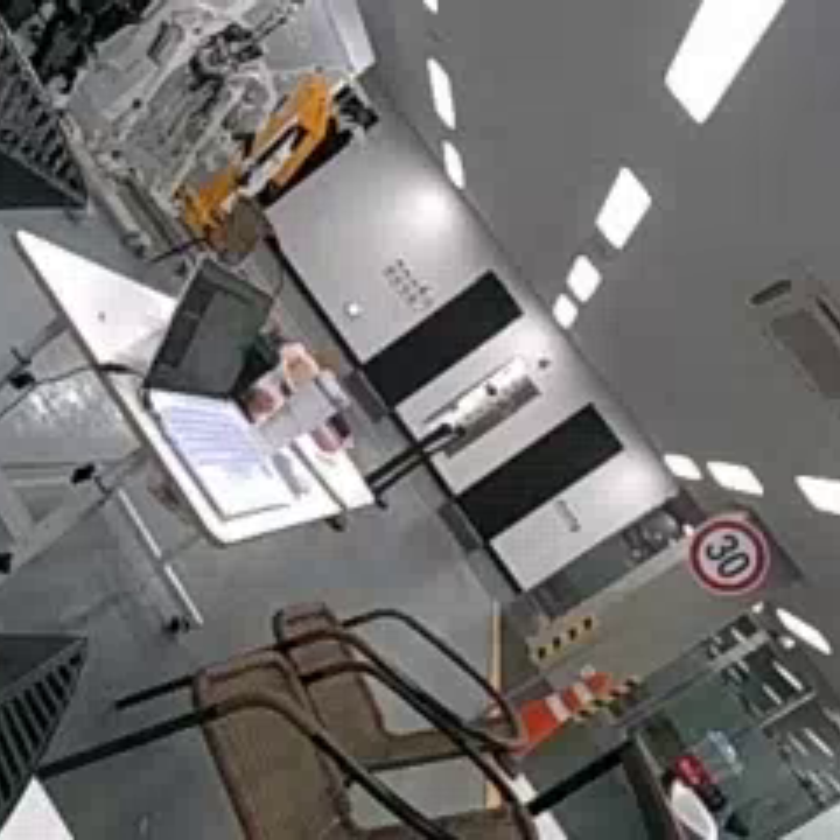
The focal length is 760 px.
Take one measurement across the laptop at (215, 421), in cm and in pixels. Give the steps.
True span ≈ 38.6 cm
Endpoints: (199, 268), (226, 515)
Span in pixels = √((226 − 199)² + (515 − 268)²) = 248 px
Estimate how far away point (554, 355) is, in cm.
927.3
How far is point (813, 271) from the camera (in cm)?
358.6
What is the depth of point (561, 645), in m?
7.845
